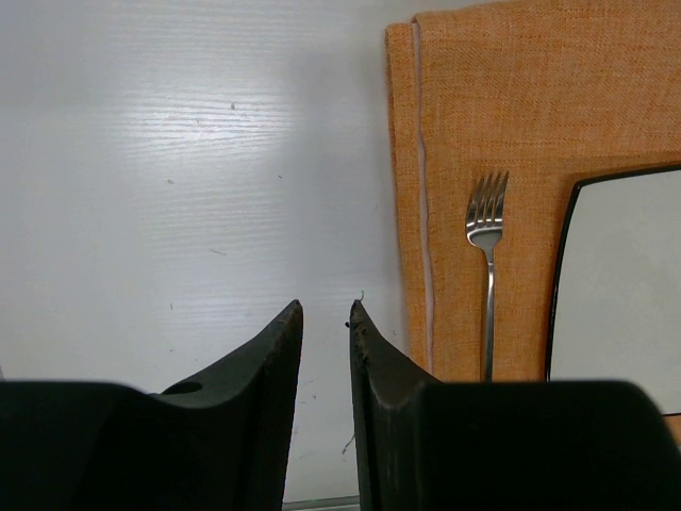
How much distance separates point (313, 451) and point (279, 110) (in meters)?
0.28

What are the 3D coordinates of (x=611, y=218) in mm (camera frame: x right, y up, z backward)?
(186, 28, -284)

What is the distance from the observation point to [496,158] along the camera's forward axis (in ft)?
0.92

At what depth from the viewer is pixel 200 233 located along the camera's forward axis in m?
0.29

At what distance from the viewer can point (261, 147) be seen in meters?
0.27

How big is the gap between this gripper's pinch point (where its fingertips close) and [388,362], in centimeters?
6.1

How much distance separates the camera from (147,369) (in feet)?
1.06

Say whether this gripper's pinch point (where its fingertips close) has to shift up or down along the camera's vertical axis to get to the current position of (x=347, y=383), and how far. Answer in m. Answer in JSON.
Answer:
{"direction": "down", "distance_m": 0.085}

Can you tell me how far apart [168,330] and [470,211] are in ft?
0.78

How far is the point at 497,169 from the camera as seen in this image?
11.13 inches

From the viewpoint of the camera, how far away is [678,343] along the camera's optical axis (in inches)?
12.97

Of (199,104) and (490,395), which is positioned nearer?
(490,395)

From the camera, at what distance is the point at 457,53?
239 mm

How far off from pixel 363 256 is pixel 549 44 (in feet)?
0.58

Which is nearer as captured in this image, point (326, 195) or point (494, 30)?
point (494, 30)

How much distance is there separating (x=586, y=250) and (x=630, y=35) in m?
0.14

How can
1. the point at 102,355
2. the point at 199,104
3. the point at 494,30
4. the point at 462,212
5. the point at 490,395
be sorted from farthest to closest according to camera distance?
the point at 102,355
the point at 462,212
the point at 199,104
the point at 494,30
the point at 490,395

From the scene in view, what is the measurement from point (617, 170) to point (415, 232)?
5.87 inches

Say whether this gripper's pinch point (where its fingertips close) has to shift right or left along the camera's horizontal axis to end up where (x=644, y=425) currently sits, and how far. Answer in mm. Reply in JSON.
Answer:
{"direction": "right", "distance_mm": 29}

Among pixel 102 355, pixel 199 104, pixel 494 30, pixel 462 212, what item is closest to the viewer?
pixel 494 30

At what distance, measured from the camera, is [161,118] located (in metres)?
0.26

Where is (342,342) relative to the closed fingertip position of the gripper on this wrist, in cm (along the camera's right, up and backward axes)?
(0.7, -4.8, -17.8)

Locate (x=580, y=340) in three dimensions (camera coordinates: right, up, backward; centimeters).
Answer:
(18.6, -6.2, -32.1)

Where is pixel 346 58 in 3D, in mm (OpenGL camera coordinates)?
(4, 126, -259)

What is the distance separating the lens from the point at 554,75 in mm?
254

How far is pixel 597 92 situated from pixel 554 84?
0.03 metres
